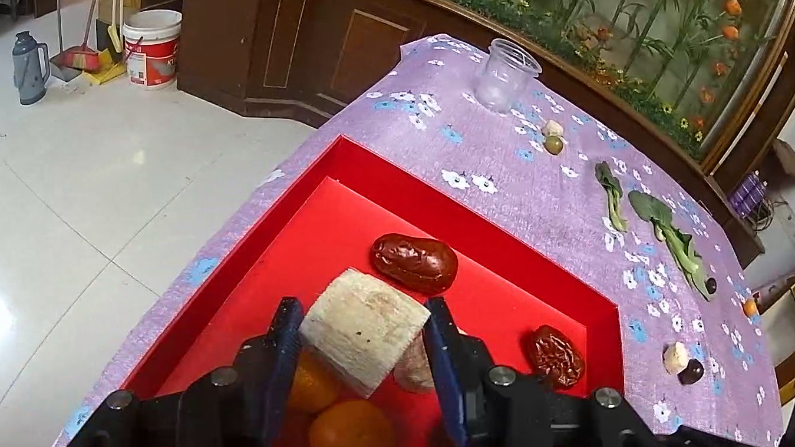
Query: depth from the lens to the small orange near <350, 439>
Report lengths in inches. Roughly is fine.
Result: Roughly 4 inches
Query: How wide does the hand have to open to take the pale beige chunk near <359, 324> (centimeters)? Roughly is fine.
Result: Roughly 3 centimeters
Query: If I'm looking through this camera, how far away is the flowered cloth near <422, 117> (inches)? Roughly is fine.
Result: Roughly 14 inches
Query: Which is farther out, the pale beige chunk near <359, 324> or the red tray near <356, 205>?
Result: The red tray
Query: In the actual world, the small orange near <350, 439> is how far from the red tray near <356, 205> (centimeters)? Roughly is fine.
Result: Roughly 14 centimeters
